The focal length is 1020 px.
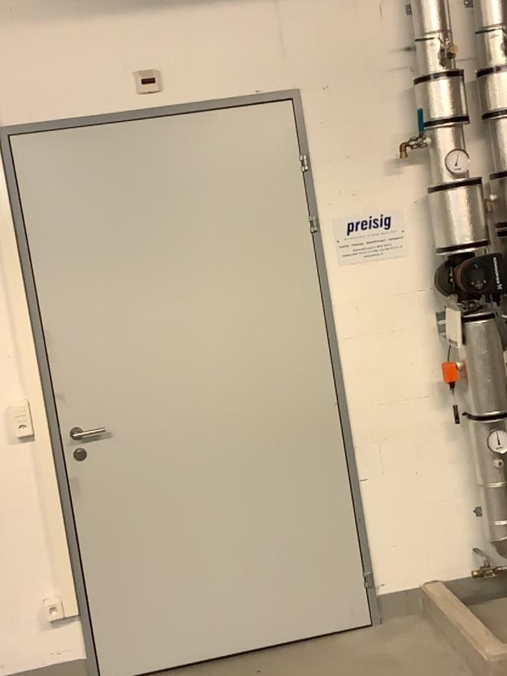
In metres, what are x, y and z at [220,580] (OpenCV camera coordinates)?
(-0.13, 0.99, 4.19)

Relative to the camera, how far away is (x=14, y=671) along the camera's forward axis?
4.16m

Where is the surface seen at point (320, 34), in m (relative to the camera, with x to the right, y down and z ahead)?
(0.27, -1.24, 4.11)

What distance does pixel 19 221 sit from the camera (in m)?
3.98

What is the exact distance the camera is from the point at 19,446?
13.3ft

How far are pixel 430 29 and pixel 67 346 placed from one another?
6.38 feet

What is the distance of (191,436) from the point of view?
4.14 meters

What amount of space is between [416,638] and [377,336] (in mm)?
1211

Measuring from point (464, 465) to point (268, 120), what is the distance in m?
1.66

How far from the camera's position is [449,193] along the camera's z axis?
3.98m

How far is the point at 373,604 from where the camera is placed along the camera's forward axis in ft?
14.1

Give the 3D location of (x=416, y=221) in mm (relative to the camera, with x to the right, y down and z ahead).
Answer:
(678, -484, 4199)

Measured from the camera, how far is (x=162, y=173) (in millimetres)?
4051

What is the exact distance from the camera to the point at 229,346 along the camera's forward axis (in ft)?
13.6

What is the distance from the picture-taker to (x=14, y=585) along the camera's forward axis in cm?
410
